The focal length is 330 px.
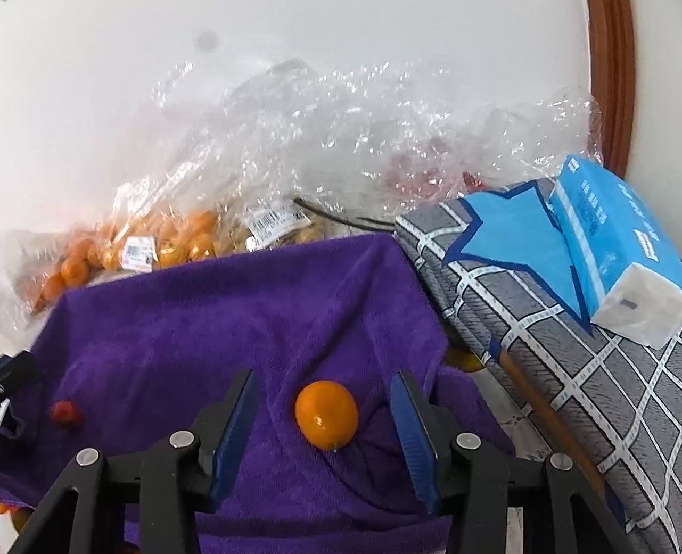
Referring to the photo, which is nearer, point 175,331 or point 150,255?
point 175,331

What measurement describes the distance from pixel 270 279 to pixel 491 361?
0.170 meters

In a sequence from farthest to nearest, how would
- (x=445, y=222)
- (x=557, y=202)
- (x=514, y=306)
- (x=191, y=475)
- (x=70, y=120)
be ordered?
(x=70, y=120) → (x=557, y=202) → (x=445, y=222) → (x=514, y=306) → (x=191, y=475)

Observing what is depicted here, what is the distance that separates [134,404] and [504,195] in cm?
33.9

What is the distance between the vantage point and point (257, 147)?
32.4 centimetres

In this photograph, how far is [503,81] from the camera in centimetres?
33.1

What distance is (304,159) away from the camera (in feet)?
1.056

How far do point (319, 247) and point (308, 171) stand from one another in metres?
0.110

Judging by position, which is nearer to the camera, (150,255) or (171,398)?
(171,398)

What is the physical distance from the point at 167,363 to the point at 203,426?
16.3 centimetres

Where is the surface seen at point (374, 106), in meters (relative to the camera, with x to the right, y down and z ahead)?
(0.038, -0.188, 0.327)

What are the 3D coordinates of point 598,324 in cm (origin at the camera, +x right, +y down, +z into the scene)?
(16.7, 2.8, 16.2)

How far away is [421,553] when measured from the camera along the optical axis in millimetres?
98

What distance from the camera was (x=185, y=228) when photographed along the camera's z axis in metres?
0.309

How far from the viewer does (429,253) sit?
0.676 feet

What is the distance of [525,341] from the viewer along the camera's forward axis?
5.76 inches

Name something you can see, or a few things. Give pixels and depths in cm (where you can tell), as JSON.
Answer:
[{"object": "grey checked cushion", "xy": [610, 358]}, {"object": "purple towel", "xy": [221, 326], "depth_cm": 23.6}, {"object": "blue tissue pack", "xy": [621, 262]}, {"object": "small orange", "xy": [326, 414], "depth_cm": 14.8}]

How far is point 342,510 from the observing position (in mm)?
127
